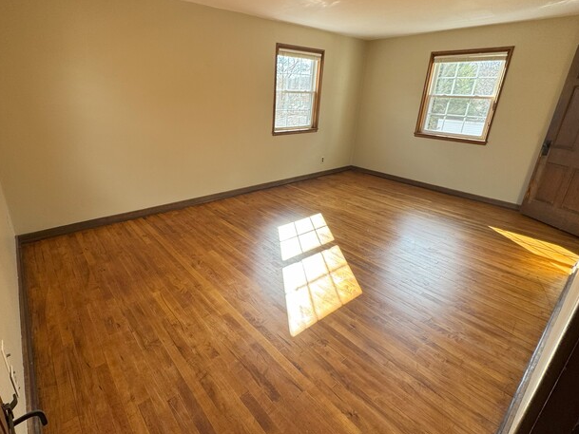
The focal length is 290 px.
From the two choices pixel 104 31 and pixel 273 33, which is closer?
pixel 104 31

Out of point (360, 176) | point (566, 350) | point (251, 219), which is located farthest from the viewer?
point (360, 176)

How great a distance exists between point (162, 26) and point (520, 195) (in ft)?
16.4

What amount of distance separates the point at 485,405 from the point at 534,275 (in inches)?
67.0

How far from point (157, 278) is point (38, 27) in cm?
235

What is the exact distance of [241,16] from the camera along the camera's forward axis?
3364 millimetres

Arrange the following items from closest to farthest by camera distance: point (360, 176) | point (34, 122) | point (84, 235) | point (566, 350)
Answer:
point (566, 350) → point (34, 122) → point (84, 235) → point (360, 176)

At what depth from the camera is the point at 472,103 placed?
447 centimetres

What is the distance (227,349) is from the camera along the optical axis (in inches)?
69.2

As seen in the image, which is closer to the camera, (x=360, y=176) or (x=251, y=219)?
(x=251, y=219)

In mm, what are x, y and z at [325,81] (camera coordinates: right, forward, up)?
(559, 4786, 2276)

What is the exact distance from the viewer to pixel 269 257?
2.74 metres

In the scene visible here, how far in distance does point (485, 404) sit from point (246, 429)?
122 cm

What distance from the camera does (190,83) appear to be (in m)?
3.17

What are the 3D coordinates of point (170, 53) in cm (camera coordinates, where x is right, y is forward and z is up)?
(-130, 290, 178)

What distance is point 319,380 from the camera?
1661 mm

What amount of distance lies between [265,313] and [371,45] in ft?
16.8

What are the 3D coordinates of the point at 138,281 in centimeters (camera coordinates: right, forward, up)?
(-122, 222, -51)

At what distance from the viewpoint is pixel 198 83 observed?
3240 mm

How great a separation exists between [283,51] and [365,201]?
247 cm

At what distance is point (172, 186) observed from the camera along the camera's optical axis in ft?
11.4

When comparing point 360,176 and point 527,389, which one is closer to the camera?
point 527,389

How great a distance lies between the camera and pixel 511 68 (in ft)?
13.2
